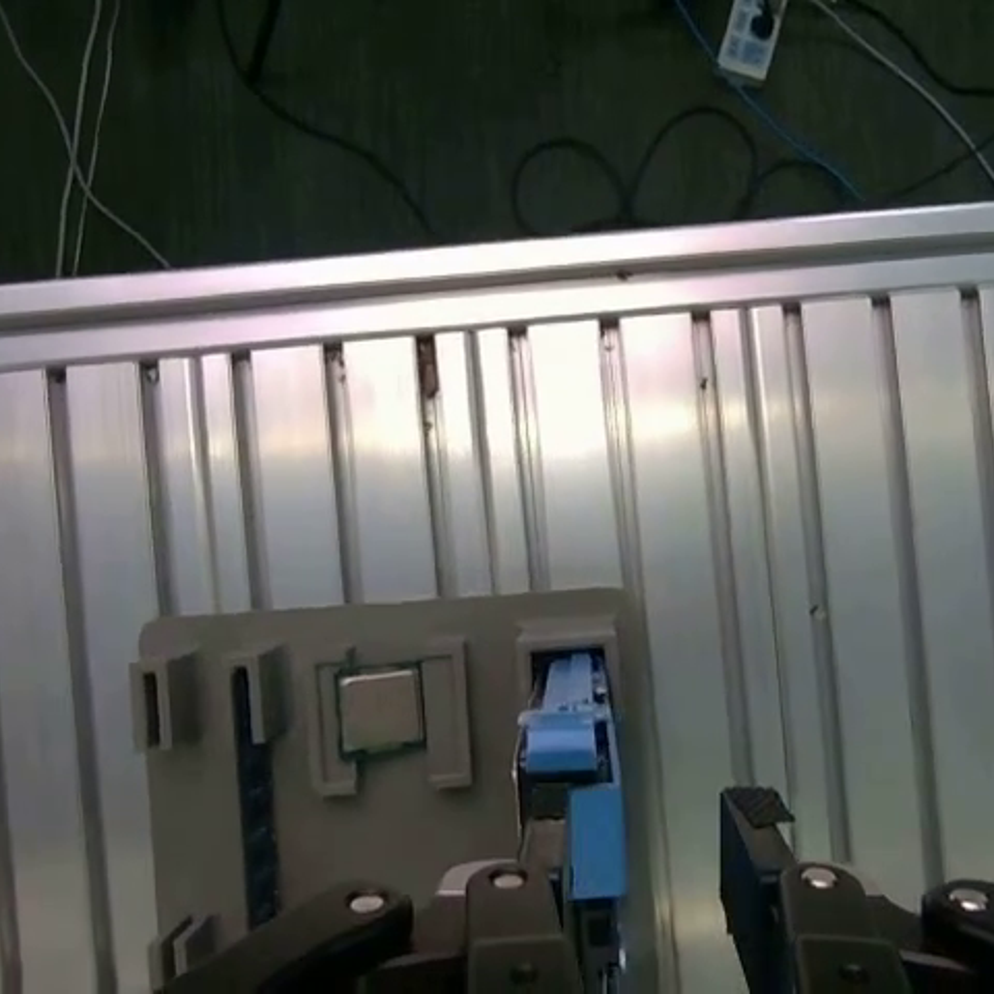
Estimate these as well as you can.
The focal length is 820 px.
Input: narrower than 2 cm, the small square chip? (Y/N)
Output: N
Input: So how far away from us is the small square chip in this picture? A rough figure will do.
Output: About 33 cm
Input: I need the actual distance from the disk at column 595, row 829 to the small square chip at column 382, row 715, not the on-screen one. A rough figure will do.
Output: About 17 cm
